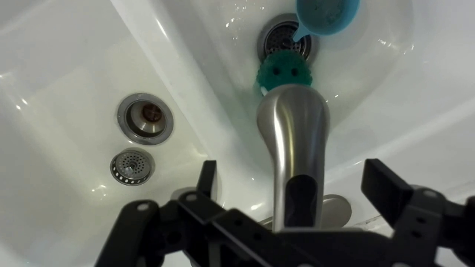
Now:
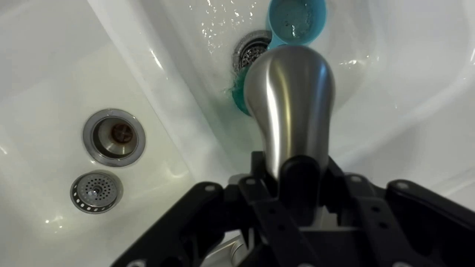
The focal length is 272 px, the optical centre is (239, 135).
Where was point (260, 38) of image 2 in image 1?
[288, 21]
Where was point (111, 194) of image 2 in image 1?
[145, 168]
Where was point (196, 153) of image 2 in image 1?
[220, 150]
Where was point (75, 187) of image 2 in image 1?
[113, 162]
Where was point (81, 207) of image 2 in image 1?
[120, 179]
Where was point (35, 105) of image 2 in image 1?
[73, 90]
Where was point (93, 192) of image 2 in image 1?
[129, 168]
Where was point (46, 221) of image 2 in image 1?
[93, 190]
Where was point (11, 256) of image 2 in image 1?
[67, 219]
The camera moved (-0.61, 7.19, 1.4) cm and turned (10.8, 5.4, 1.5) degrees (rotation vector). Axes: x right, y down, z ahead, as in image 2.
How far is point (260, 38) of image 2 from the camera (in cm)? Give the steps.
Same point in image 1: (288, 21)
Lens distortion: small
Without the rotation = (288, 21) rotated by (-10.8, -5.4, -1.5) degrees = (258, 78)
Parallax in y = 78 - 38 = 40 px
Pixels from centre = 78 - 135 = -57 px
Depth = (focal length * move down - pixels from centre * move ahead) / parallax = (272 * 7.19 - (-57) * 1.4) / 40 = (1955.68 - (-79.8)) / 40 = 2035.48 / 40 = 50.9 cm
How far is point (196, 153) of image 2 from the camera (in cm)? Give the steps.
Same point in image 1: (220, 150)
Lens distortion: small
Without the rotation = (220, 150) rotated by (-10.8, -5.4, -1.5) degrees = (194, 204)
Parallax in y = 204 - 153 = 51 px
Pixels from centre = 204 - 135 = 69 px
Depth = (focal length * move down - pixels from centre * move ahead) / parallax = (272 * 7.19 - 69 * 1.4) / 51 = (1955.68 - 96.6) / 51 = 1859.08 / 51 = 36.5 cm
